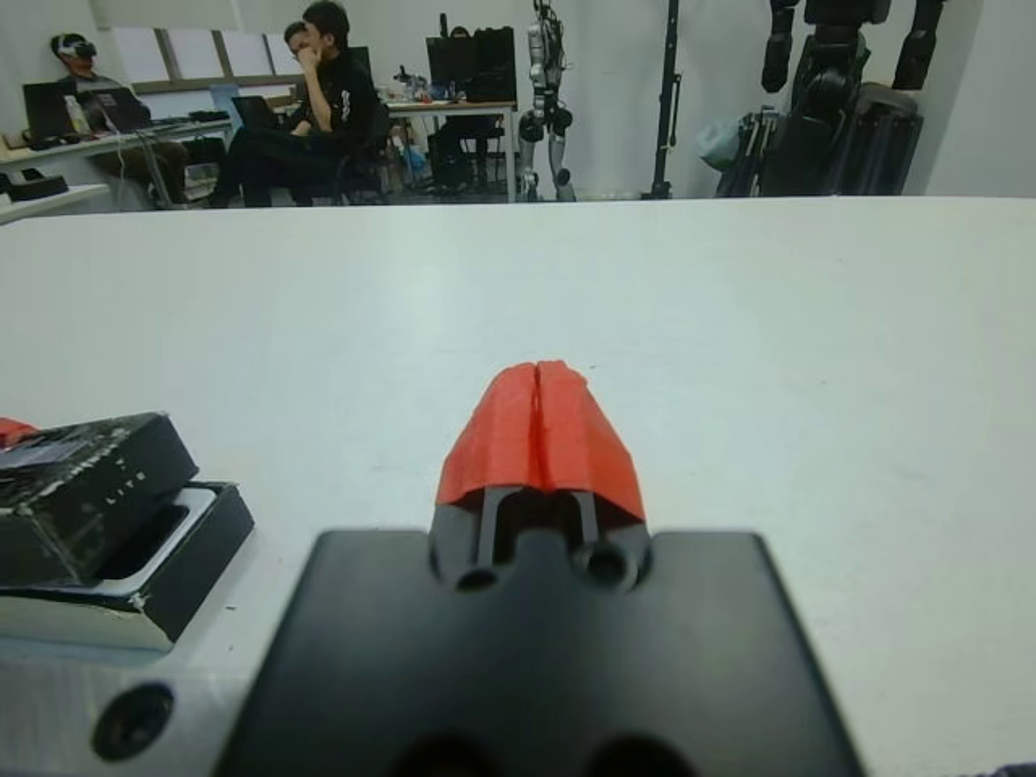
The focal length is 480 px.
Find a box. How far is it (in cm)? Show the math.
Pixel: (159, 578)
Edge pixels: (115, 555), (168, 650)
Span in the image = √((168 − 115)² + (650 − 555)²) = 109 px
Actual span ≈ 3.1 cm
Distance = focal length × actual span ÷ span in the image = 480 × 3.1 ÷ 109 = 13.7 cm
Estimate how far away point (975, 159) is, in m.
1.608
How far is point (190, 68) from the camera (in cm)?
294.6
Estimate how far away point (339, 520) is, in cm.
17.4
